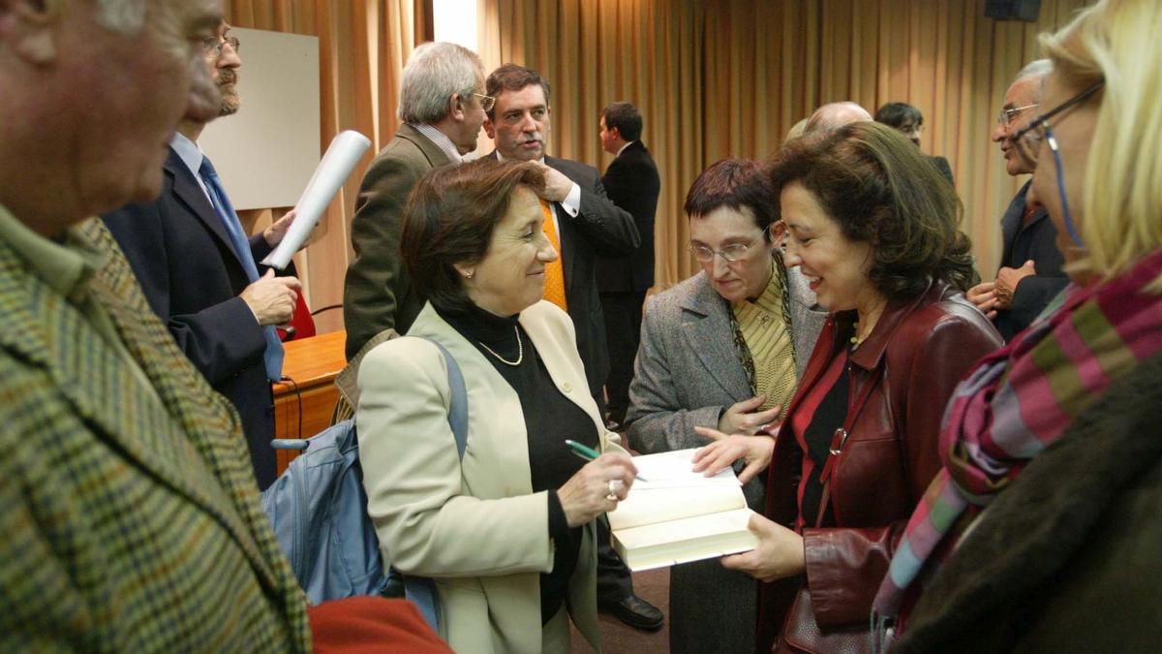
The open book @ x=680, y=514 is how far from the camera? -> 192.8 centimetres.
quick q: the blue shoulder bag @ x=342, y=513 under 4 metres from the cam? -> Yes.
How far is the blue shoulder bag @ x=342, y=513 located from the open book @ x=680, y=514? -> 54.7 centimetres.
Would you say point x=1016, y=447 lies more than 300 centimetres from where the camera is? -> No.
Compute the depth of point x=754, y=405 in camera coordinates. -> 229.6 centimetres.
